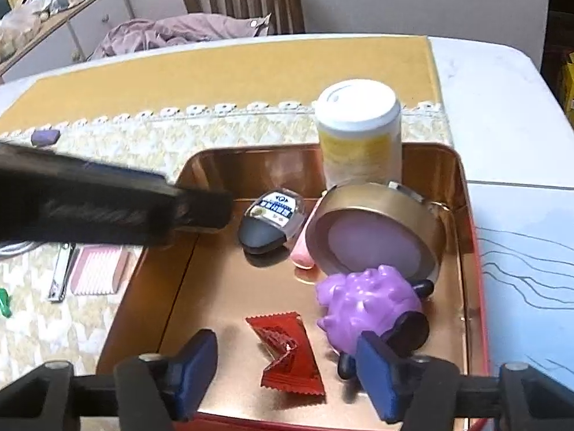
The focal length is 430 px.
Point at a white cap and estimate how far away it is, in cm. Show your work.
Position in the image: (350, 105)
Edge pixels: (314, 108), (399, 102)
Span in the image = √((399 - 314)² + (108 - 102)²) = 85 px
True span ≈ 4.4 cm
Depth = focal length × true span / span in the image = 430 × 4.4 / 85 = 22.3 cm
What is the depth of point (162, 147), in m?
0.423
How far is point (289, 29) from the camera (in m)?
1.024
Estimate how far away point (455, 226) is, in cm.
26.5
